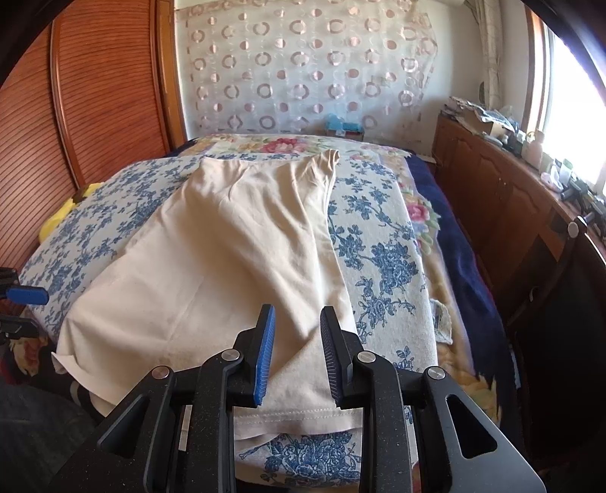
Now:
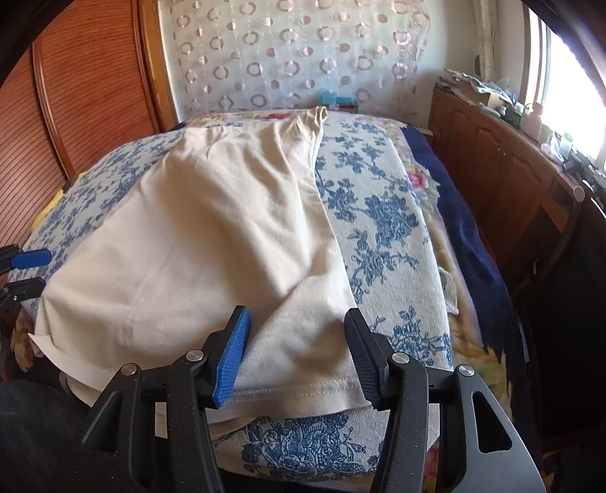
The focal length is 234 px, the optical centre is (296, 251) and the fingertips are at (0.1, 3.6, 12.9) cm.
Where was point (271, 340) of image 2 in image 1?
[296, 373]
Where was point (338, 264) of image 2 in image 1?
[347, 311]
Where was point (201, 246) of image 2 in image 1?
[228, 289]
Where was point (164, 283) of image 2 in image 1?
[196, 321]
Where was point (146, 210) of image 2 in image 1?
[169, 244]
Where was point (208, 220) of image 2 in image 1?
[235, 266]
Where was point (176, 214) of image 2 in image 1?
[201, 253]
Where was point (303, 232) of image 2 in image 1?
[319, 281]
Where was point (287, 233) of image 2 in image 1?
[306, 283]
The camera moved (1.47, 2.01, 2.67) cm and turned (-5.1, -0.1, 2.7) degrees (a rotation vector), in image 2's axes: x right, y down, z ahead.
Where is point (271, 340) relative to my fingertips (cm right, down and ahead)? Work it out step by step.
In image 1: (296, 373)
Lens distortion: large, but it mostly cancels out here
Corrected for the turn = (296, 373) rotated by (5.1, 0.1, -2.7) degrees = (301, 347)
Shift in x = 301 - 271 = 30 px
Pixels from centre = 301 - 296 = 5 px
Depth = (focal length * move right - pixels from centre * move ahead) / shift = (234 * 1.47 - 5 * 2.67) / 30 = (343.98 - 13.35) / 30 = 330.63 / 30 = 11.0 cm
Right of the camera ~ -1.3 cm
Down from the camera ~ 4.4 cm
Offset = (right, down, depth) - fingertips = (-1.3, 4.4, 11.0) - (0.1, 3.6, 12.9) = (-1.4, 0.8, -1.9) cm
Between the fingers? yes
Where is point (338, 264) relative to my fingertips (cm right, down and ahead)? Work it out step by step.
In image 1: (347, 311)
Lens distortion: too large to triangulate
Depth by eye ~ 14.6 cm
Right of the camera = (x - centre x) * depth / focal length = (338 - 296) * 14.6 / 234 = 2.6 cm
Down from the camera = (y - centre y) * depth / focal length = (264 - 251) * 14.6 / 234 = 0.8 cm
Offset = (right, down, depth) - fingertips = (2.6, 0.8, 14.6) - (0.1, 3.6, 12.9) = (2.5, -2.8, 1.7) cm
Between the fingers? no
